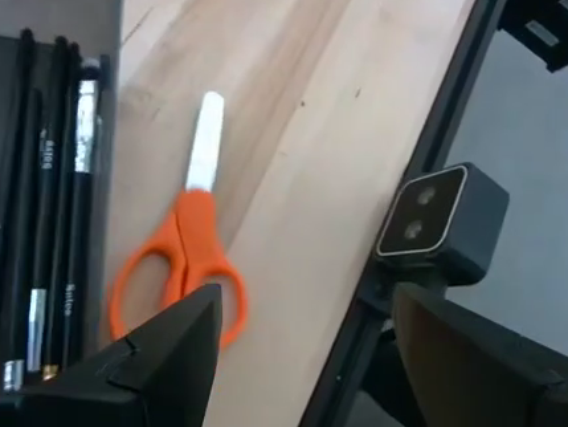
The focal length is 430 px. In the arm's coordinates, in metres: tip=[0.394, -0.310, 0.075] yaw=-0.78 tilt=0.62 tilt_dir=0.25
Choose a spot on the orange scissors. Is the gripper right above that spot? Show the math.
Orange scissors: pixel (179, 265)
Where the gripper would land: (230, 299)
Error right in the image ≈ -0.023 m
Error up in the image ≈ 0.014 m
Image right, in the arm's axes = (cos(yaw), sin(yaw)) = (cos(-0.78), sin(-0.78)) = (0.711, -0.703)
Image up, in the arm's axes = (-sin(yaw), cos(yaw)) = (0.703, 0.711)
Move = error right × image right + error up × image up = -0.023 × (0.711, -0.703) + 0.014 × (0.703, 0.711) = (-0.007, 0.026) m
Target = tip + move = (0.394, -0.310) + (-0.007, 0.026) = (0.387, -0.284) m
Distance to move = √((-0.007)² + 0.026²) = 0.027 m
Lined up (within 0.02 m)? 0.027 ≥ 0.02, so no
